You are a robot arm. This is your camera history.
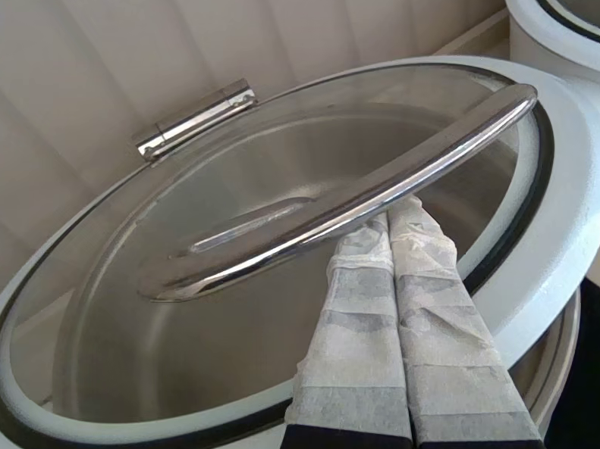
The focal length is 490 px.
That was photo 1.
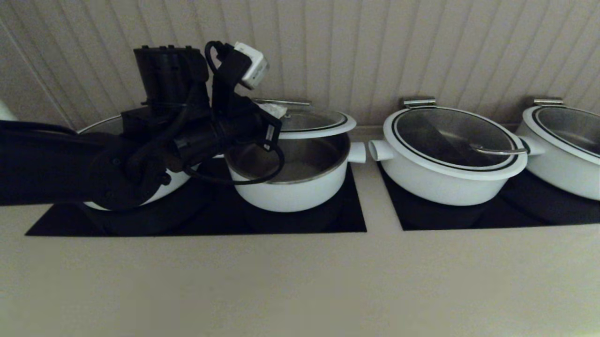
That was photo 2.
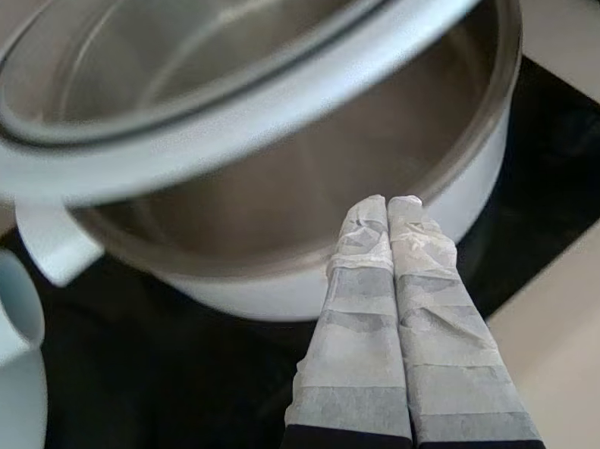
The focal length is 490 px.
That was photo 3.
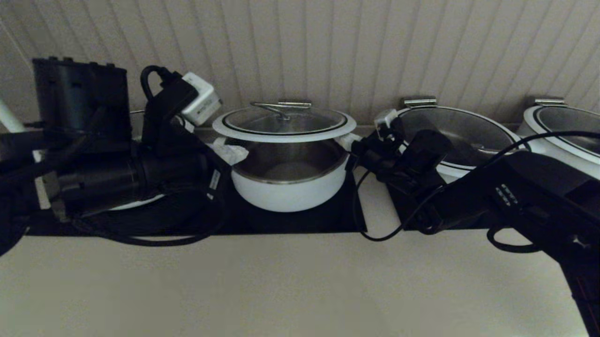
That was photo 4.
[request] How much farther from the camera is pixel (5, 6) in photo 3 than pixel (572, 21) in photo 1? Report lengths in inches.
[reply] 3.4
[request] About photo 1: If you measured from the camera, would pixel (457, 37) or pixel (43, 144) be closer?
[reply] pixel (43, 144)
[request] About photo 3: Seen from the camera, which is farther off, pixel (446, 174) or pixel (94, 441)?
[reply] pixel (94, 441)
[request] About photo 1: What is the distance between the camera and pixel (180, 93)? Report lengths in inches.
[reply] 18.8
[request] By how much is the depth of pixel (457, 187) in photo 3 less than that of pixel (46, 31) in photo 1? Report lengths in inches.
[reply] 5.3
